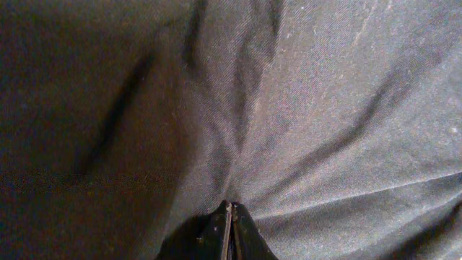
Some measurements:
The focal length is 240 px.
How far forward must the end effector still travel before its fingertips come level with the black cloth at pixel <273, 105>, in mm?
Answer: Approx. 27 millimetres
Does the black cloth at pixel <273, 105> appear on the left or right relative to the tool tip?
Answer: Right
